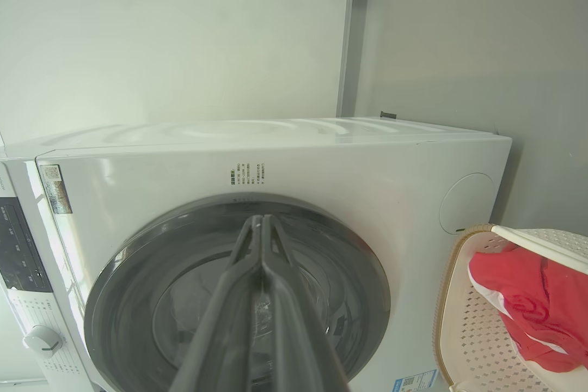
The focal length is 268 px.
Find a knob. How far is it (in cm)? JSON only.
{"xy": [42, 342], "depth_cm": 46.4}
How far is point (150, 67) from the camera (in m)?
0.829
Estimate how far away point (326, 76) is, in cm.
92.5
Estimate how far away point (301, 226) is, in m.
0.399
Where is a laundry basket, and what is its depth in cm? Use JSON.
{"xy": [450, 326], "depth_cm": 46.1}
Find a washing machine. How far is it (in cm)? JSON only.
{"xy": [274, 158], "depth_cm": 38.9}
